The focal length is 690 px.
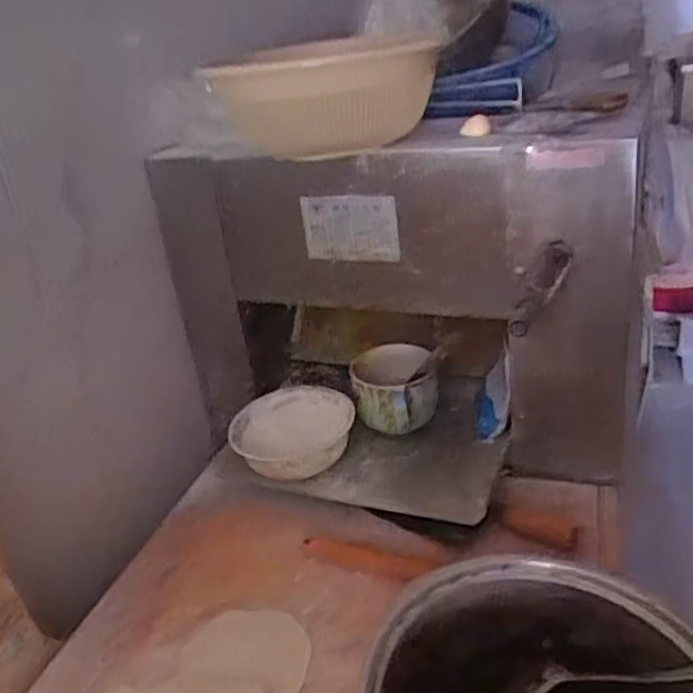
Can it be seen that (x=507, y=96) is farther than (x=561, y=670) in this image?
Yes

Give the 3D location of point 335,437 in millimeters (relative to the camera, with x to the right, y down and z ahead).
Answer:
(-15, 121, 915)

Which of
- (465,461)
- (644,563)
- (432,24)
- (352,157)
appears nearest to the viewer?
(352,157)

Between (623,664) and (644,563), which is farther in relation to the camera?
(644,563)

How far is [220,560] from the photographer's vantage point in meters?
0.88

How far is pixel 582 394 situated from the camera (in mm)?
871

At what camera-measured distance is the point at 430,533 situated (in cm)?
82.8

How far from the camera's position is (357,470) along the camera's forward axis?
35.38 inches

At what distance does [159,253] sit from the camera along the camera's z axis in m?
1.07

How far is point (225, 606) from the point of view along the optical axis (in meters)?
0.82

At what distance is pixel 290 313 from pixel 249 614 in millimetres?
452

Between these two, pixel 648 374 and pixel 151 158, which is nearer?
pixel 151 158

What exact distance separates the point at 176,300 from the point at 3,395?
0.970 feet

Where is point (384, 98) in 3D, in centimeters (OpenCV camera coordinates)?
(4.4, -29.0, 80.4)

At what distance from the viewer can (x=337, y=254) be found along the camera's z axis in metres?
0.93

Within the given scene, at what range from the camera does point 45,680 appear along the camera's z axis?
732mm

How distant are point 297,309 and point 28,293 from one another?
365mm

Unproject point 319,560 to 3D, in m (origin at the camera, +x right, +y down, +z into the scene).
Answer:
(-0.032, 0.250, 0.806)

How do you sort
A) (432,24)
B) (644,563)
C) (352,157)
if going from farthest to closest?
(644,563)
(432,24)
(352,157)

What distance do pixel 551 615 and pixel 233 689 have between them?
312 mm

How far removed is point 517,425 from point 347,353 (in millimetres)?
321

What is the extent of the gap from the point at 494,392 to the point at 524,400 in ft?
0.21

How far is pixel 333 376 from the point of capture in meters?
1.19
